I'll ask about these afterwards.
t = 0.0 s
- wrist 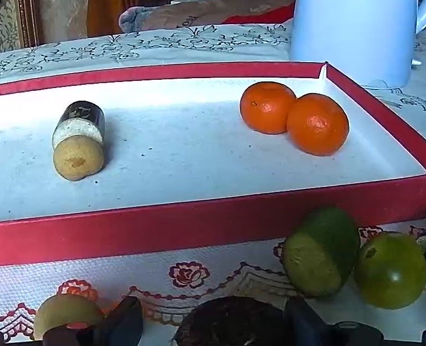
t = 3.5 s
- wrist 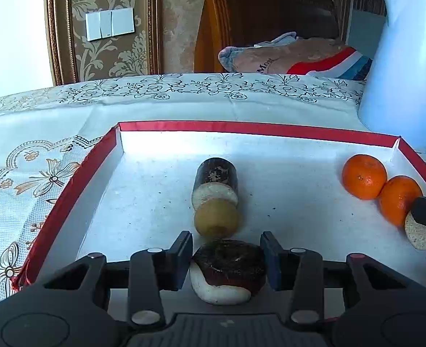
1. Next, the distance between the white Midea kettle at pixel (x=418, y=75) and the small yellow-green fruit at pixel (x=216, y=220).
33 cm
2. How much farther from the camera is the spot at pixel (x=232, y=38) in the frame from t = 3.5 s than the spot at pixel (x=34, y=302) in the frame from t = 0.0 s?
91 cm
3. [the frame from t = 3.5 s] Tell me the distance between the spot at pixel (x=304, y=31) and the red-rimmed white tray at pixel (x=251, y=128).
176 cm
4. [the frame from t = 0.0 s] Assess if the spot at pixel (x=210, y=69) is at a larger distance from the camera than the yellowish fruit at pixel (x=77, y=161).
yes
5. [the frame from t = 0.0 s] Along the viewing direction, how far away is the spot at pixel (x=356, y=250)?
18 cm
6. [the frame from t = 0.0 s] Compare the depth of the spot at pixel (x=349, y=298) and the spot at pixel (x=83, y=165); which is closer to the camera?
the spot at pixel (x=349, y=298)
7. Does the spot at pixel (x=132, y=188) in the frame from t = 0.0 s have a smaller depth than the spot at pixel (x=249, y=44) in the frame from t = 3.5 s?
yes
